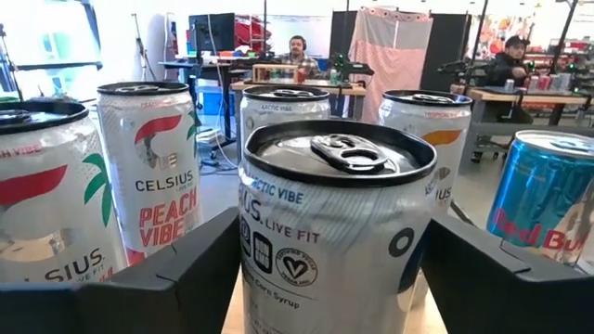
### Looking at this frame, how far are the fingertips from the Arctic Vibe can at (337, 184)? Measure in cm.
4.6 centimetres

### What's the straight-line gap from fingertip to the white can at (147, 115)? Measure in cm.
12.8 centimetres

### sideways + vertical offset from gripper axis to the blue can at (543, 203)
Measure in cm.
right by 13.6 centimetres, then down by 2.5 centimetres

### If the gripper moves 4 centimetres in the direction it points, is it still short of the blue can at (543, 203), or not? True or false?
true

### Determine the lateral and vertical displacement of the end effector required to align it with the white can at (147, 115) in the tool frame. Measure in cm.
left by 9.9 centimetres, then up by 2.5 centimetres

